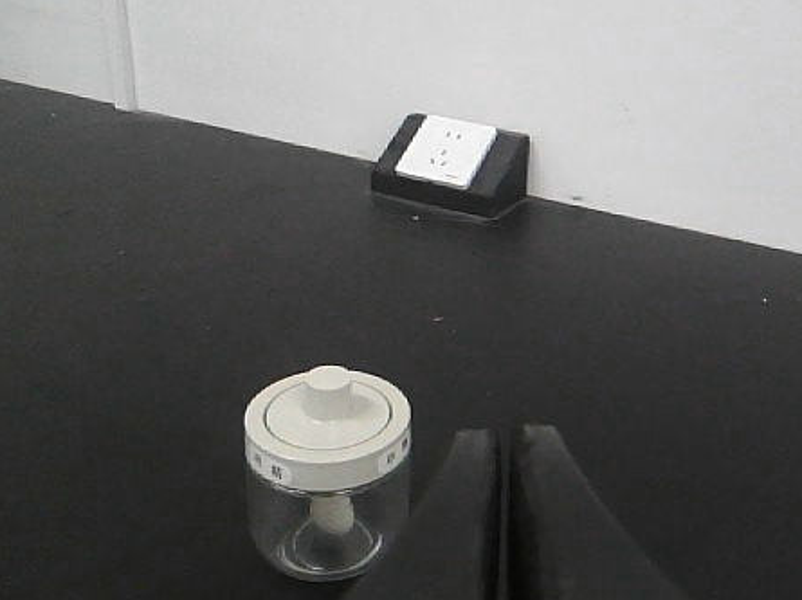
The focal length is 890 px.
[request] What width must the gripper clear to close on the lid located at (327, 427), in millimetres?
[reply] 76
